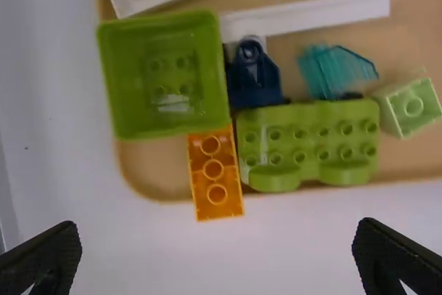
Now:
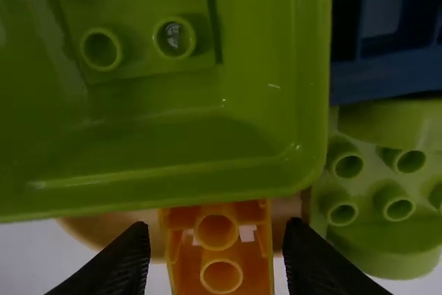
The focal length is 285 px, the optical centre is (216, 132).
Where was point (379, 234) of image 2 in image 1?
[269, 170]
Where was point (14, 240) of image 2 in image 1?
[84, 204]
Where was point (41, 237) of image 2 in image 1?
[99, 202]
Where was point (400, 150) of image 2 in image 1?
[267, 129]
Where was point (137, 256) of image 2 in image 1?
on the gripper
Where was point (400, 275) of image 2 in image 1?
[279, 187]
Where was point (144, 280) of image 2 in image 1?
on the gripper
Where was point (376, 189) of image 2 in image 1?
[264, 149]
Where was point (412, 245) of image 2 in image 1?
[281, 172]
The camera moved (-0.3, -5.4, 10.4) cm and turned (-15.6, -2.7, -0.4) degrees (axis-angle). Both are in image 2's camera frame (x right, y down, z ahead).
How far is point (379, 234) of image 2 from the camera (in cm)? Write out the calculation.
In image 1: (269, 170)
Lens distortion: small
With the camera's turn undone = (269, 170) rotated by (15.6, 2.7, 0.4) degrees = (283, 92)
Disparity in y = 92 − 234 = -142 px
Pixels from centre = 92 − 132 = -40 px
Depth = (focal length × move down − pixels from centre × move ahead) / disparity = (285 × (-5.4) − (-40) × 10.4) / (-142) = (-1539 − (-416)) / (-142) = -1123 / (-142) = 7.9 cm
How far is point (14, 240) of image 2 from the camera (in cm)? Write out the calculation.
In image 1: (84, 204)
Lens distortion: small
With the camera's turn undone = (84, 204) rotated by (15.6, 2.7, 0.4) degrees = (103, 123)
Disparity in y = 123 − 240 = -117 px
Pixels from centre = 123 − 132 = -9 px
Depth = (focal length × move down − pixels from centre × move ahead) / disparity = (285 × (-5.4) − (-9) × 10.4) / (-117) = (-1539 − (-93.6)) / (-117) = -1445.4 / (-117) = 12.4 cm
